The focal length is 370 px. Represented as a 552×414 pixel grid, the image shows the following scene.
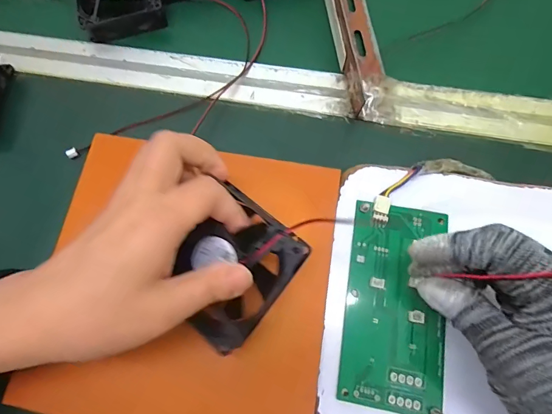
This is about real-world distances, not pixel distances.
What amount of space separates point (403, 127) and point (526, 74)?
0.296m

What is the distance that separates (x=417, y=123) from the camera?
32.8cm

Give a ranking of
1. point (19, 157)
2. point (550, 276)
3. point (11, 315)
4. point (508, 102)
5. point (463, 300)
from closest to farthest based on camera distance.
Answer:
point (11, 315) → point (550, 276) → point (463, 300) → point (508, 102) → point (19, 157)

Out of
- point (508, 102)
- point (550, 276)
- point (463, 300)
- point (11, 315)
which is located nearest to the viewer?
point (11, 315)

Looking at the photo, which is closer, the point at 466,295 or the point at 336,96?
the point at 466,295

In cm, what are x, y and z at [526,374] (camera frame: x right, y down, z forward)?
(11.7, 7.8, 19.5)

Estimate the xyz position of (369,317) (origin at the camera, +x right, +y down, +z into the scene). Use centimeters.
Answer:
(6.2, 7.4, 26.8)

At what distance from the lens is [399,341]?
263 millimetres

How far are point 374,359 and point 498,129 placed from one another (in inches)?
8.49

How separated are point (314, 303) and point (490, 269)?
0.362 ft

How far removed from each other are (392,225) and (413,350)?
3.30 inches

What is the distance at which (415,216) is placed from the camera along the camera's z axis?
28.5 cm

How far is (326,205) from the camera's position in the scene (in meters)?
0.285

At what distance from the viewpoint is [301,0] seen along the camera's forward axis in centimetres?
37.2

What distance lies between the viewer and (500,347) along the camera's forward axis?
0.204 meters

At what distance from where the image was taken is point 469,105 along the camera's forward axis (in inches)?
13.09

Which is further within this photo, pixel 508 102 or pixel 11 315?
pixel 508 102

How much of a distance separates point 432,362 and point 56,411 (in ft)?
0.801

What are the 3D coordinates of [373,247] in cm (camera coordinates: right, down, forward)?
(6.8, 2.8, 27.9)

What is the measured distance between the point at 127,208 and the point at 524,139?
0.318 meters

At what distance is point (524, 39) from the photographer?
487 mm

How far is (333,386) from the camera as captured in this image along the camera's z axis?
0.844 ft
